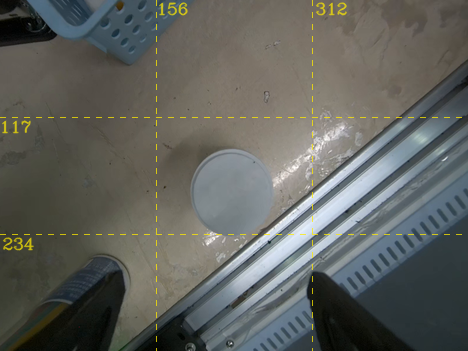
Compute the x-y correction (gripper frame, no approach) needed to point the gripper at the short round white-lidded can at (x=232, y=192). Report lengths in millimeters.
Jog 10 millimeters right and 7 millimeters up.

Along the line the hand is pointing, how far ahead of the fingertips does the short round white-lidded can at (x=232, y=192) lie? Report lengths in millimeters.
64 millimeters or so.

